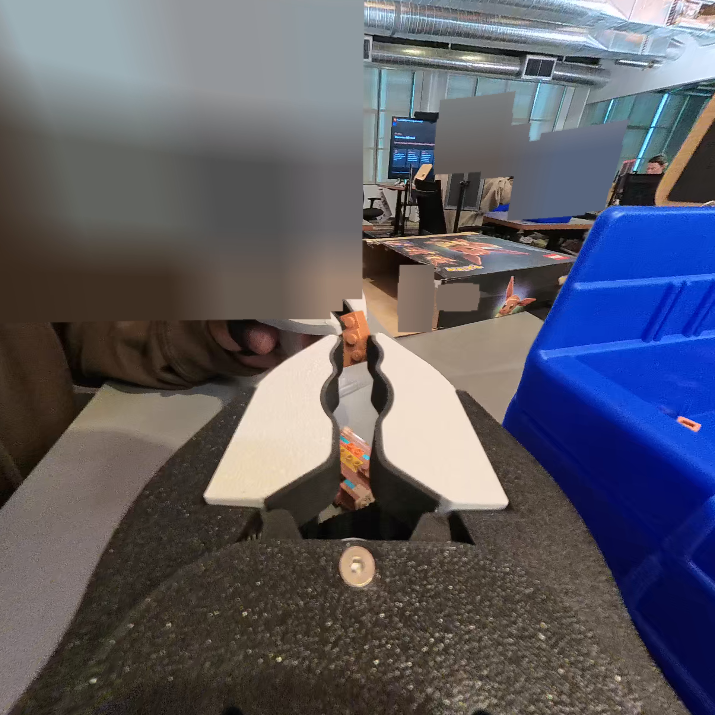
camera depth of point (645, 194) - 279.9 centimeters.
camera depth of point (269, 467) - 7.0 centimeters.
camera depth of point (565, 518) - 6.2 centimeters.
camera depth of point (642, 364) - 13.3 centimeters.
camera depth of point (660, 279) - 11.5 centimeters.
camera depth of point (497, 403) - 29.0 centimeters.
